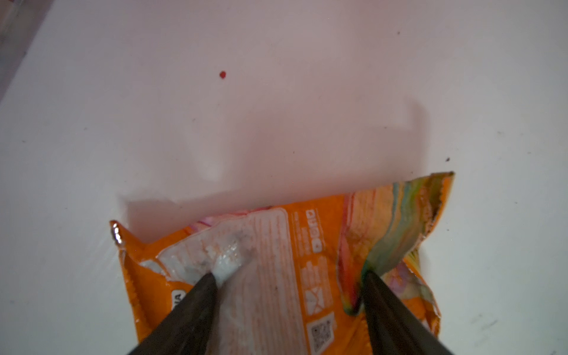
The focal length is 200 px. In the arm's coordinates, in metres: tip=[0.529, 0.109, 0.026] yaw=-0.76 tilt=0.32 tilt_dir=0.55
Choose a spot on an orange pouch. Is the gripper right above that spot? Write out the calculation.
Orange pouch: pixel (314, 295)
Going straight down, the gripper lands at: (284, 289)
Gap right in the image ≈ 0.009 m
Gap up in the image ≈ 0.014 m (measured parallel to the ground, though from here the point appears below the landing spot)
Image right, in the arm's axes = (cos(yaw), sin(yaw)) = (cos(-0.76), sin(-0.76)) = (0.725, -0.689)
Image up, in the arm's axes = (-sin(yaw), cos(yaw)) = (0.689, 0.725)
Move = gap right · image right + gap up · image up = 0.009 · (0.725, -0.689) + 0.014 · (0.689, 0.725) = (0.016, 0.004) m
Target = tip + move = (0.529, 0.109) + (0.016, 0.004) = (0.545, 0.113) m
Length of the move = √(0.016² + 0.004²) = 0.016 m
Lined up (within 0.02 m)? 0.016 < 0.02, so yes
